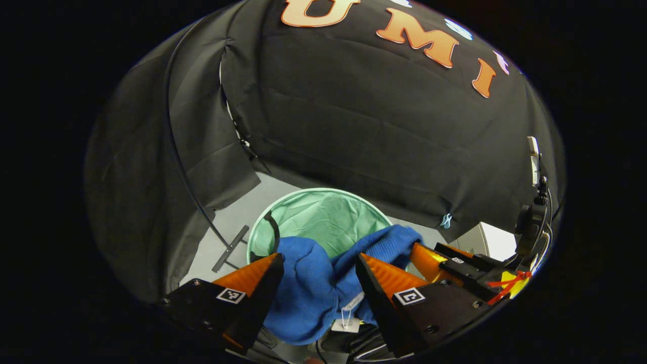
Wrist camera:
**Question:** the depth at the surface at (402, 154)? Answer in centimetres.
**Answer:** 73.8 centimetres

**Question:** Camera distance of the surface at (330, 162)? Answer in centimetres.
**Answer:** 88.2 centimetres

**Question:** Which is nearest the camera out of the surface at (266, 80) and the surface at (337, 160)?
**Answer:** the surface at (266, 80)

